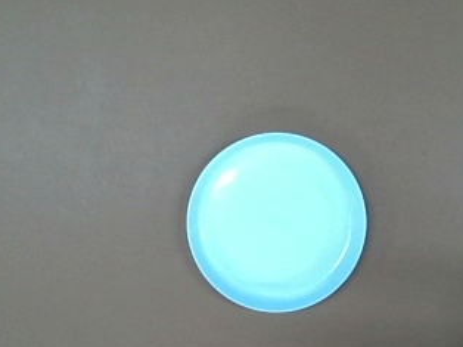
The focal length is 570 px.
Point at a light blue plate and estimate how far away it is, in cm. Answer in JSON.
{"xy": [276, 213], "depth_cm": 60.4}
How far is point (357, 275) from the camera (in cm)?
61.6
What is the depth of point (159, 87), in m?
0.596
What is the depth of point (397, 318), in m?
0.620
